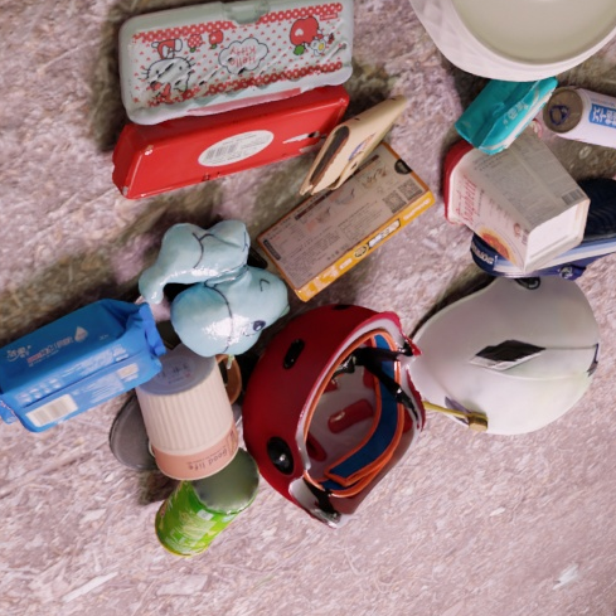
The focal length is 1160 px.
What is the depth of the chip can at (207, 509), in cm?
120.1
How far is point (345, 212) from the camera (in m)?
1.045
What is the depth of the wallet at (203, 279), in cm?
104.6
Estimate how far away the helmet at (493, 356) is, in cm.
141.4
